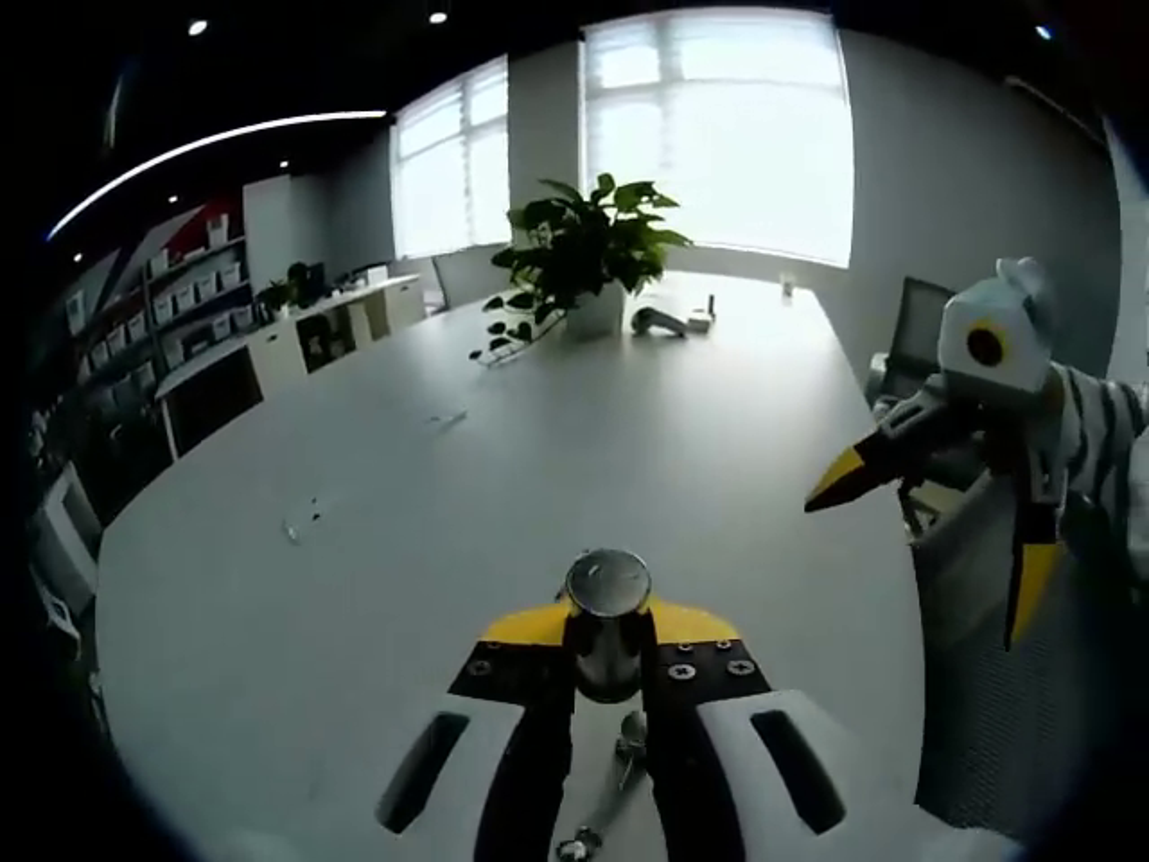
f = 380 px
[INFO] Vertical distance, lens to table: 24.1 cm
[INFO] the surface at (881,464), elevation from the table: 12.3 cm
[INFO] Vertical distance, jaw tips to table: 13.0 cm
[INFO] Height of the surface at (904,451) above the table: 13.3 cm
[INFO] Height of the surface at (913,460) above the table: 12.9 cm
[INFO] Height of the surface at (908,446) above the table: 13.7 cm
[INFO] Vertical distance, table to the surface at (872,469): 12.0 cm
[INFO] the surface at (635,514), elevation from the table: 0.0 cm
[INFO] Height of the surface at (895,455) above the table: 13.0 cm
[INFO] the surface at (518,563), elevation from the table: 0.0 cm
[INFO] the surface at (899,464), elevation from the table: 12.5 cm
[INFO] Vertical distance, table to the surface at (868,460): 12.3 cm
